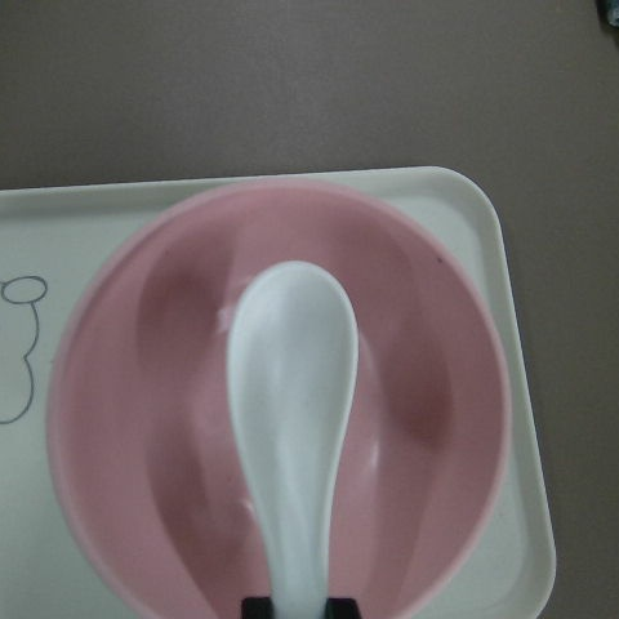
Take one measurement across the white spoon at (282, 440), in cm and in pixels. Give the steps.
Real span ≈ 2.8 cm
Opposite edges: (236, 440), (342, 440)
Apparent span = 342 − 236 = 106 px
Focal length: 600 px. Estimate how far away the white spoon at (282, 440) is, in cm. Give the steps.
Depth = focal length × real span ÷ apparent span = 600 × 2.8 ÷ 106 = 15.8 cm
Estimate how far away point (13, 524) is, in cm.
24.5
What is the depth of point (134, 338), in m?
0.194
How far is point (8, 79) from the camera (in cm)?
27.4
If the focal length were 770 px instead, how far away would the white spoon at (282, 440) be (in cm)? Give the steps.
Depth = focal length × real span ÷ apparent span = 770 × 2.8 ÷ 106 = 20.3 cm
